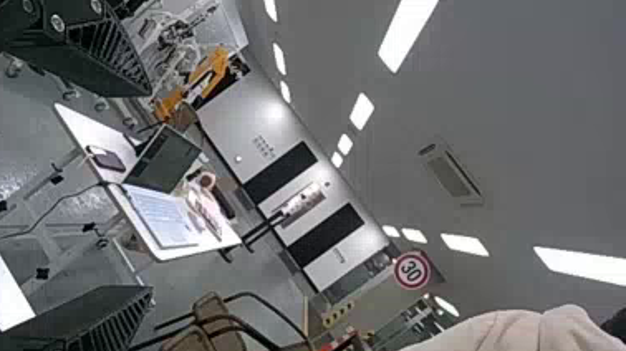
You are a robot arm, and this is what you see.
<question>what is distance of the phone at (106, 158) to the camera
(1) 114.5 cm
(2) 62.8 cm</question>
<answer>1</answer>
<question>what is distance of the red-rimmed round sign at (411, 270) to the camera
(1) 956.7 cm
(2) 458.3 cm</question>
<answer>2</answer>
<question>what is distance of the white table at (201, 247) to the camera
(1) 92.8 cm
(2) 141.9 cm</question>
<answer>2</answer>
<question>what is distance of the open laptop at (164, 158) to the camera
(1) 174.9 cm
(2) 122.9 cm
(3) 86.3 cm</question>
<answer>2</answer>
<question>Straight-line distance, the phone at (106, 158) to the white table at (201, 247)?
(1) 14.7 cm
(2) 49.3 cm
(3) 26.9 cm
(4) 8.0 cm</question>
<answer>2</answer>
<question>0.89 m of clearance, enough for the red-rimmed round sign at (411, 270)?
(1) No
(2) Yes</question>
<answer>2</answer>
